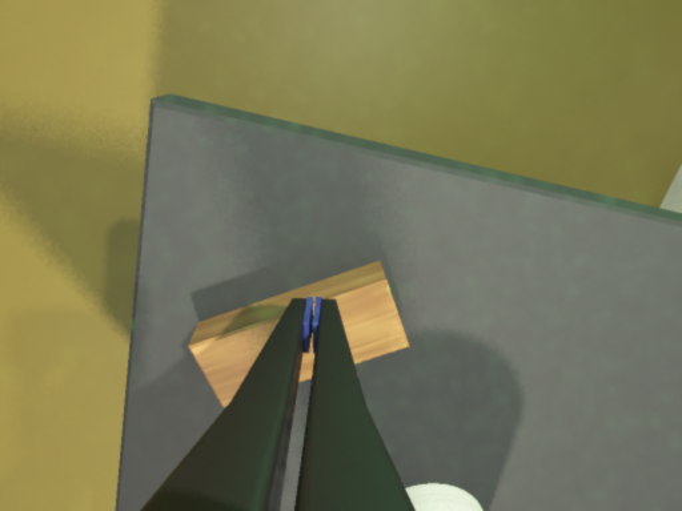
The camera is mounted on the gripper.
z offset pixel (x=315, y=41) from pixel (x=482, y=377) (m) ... 0.554
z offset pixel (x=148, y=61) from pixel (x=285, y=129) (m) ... 0.595
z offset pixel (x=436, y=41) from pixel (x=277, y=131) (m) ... 0.613
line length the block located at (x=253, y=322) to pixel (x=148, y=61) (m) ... 0.732
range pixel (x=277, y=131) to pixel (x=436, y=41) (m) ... 0.708
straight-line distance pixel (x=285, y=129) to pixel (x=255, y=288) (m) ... 0.064
